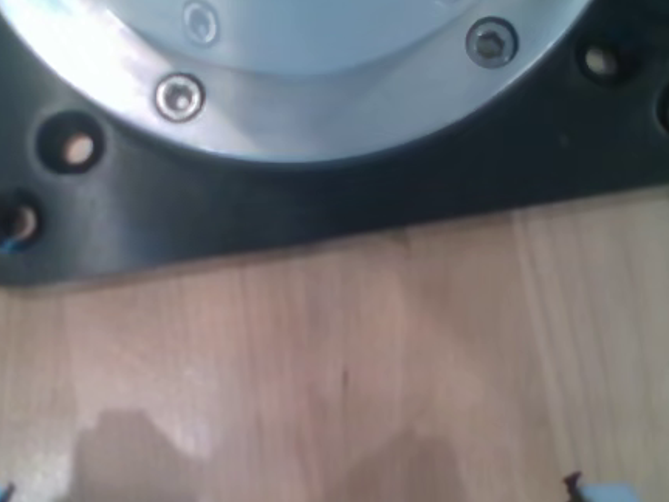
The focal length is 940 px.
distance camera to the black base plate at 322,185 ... 15.8 cm
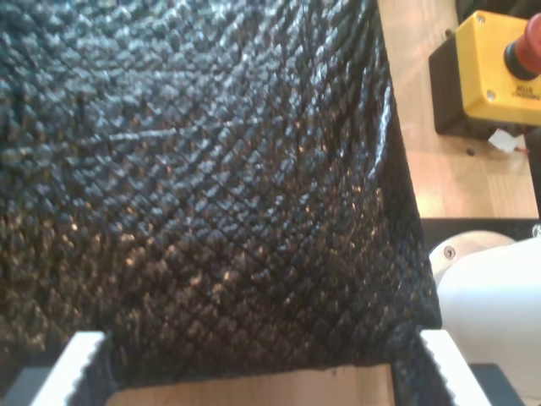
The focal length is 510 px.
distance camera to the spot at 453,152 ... 39.9 cm
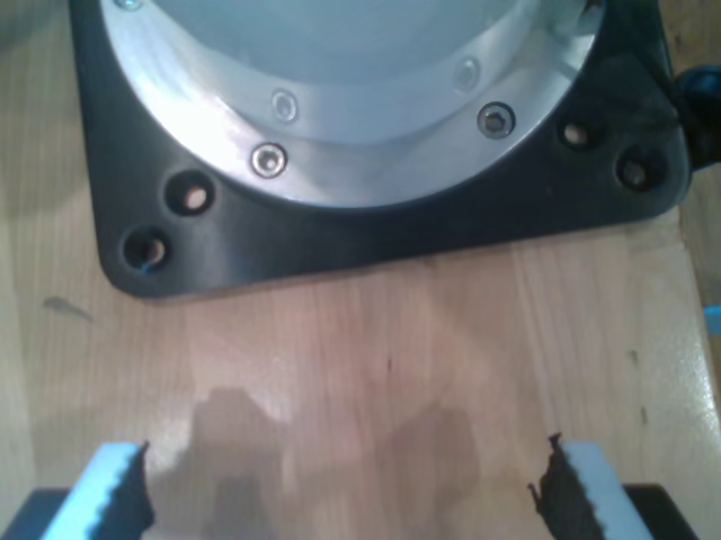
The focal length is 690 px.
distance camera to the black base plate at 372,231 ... 15.7 cm
